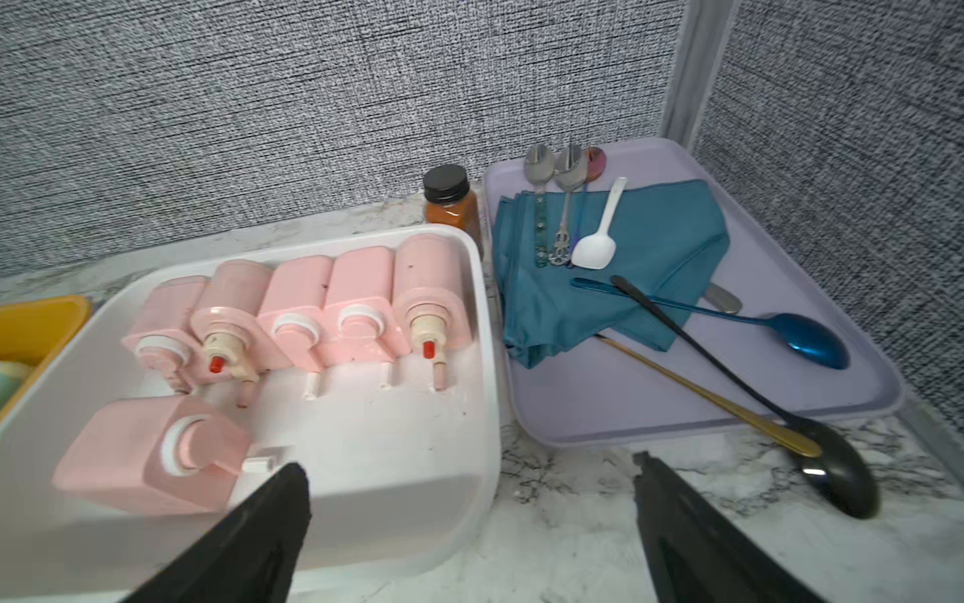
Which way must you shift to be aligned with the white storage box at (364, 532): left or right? left
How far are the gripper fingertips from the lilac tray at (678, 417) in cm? 21.7
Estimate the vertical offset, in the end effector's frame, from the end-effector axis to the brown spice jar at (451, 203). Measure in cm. up by 1.9
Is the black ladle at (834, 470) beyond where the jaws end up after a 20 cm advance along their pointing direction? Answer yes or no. no
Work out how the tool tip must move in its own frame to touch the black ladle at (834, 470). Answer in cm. right by 22.0 / down by 9.3 / forward by 7.7
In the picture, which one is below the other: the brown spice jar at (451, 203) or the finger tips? the finger tips
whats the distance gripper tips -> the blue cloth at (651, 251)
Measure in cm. 32.0
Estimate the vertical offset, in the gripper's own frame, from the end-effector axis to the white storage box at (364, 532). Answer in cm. down by 15.0
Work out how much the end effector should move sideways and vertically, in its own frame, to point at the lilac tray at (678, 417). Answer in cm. right by 15.1 / down by 9.8
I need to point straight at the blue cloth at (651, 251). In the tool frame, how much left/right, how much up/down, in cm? right by 18.2 / down by 2.9
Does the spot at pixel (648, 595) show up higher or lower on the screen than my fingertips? lower
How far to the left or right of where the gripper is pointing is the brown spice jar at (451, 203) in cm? left by 2.0
